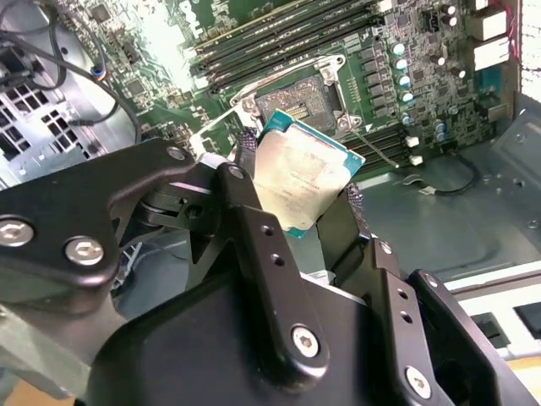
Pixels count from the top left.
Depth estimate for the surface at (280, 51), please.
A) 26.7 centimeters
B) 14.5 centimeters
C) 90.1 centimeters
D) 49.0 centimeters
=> A) 26.7 centimeters
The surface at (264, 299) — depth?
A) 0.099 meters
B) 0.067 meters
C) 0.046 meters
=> B) 0.067 meters
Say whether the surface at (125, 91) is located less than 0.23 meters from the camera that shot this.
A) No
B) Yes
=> A) No
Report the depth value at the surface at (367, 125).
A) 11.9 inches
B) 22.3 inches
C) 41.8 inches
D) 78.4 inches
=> A) 11.9 inches
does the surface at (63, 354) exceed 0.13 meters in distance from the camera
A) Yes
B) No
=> B) No
